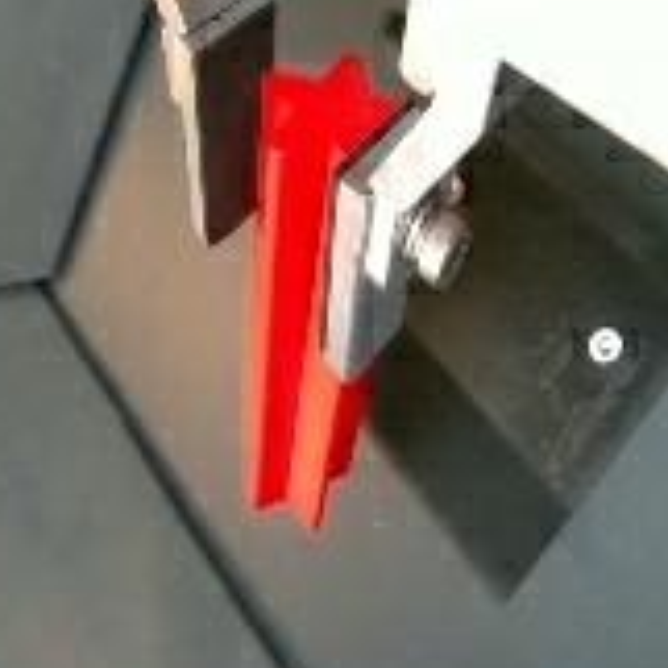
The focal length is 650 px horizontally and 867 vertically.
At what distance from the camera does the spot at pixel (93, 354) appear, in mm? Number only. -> 398
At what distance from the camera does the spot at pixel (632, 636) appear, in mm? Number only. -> 258
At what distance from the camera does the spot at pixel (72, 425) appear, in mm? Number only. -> 375
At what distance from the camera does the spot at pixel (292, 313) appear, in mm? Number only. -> 151
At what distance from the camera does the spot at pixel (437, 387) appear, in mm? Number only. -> 279
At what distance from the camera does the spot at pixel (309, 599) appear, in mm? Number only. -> 327
